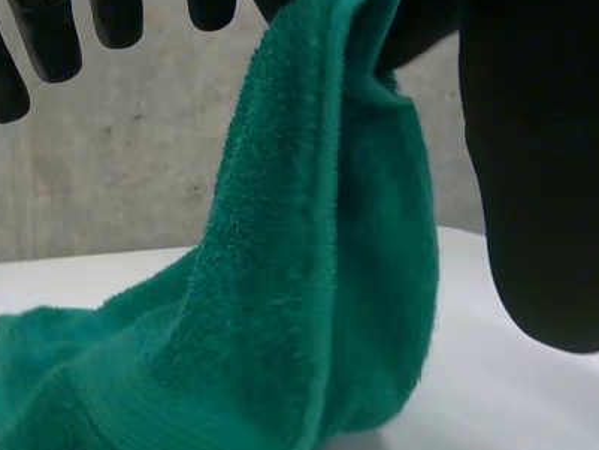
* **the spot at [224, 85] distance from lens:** 0.75 m
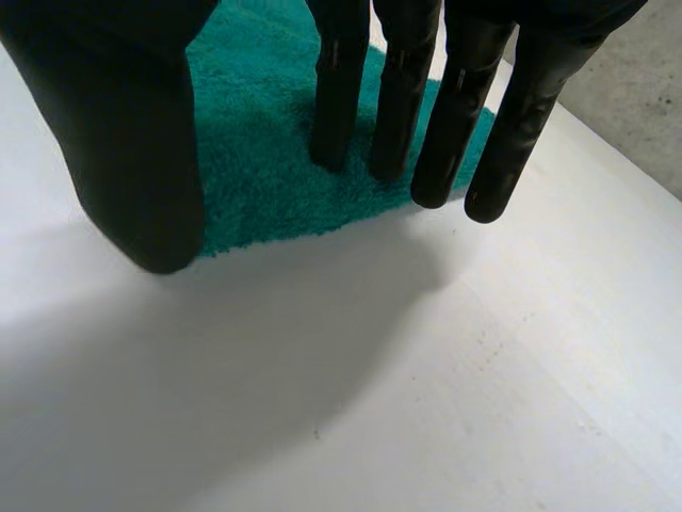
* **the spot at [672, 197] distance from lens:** 0.55 m
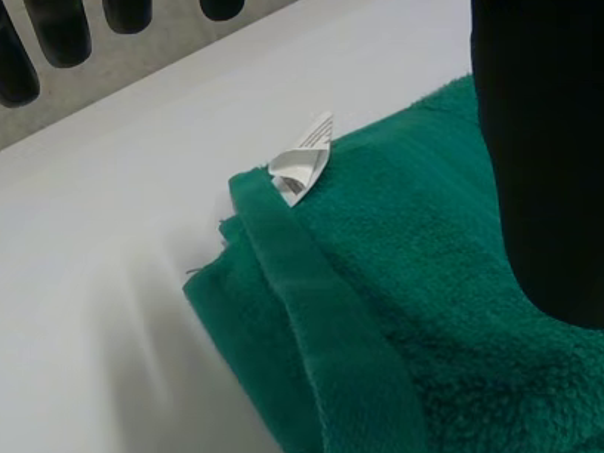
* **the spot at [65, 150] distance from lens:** 0.55 m
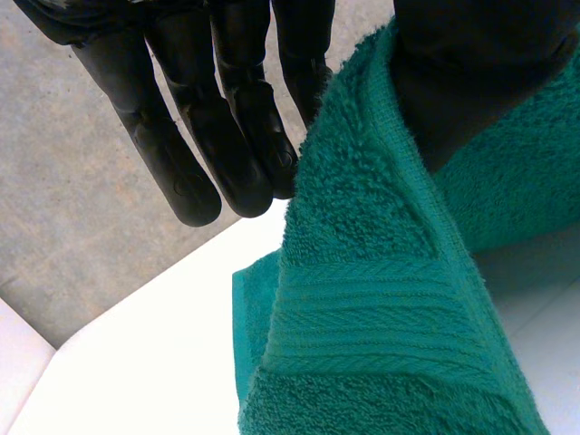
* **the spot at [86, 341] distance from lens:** 0.56 m
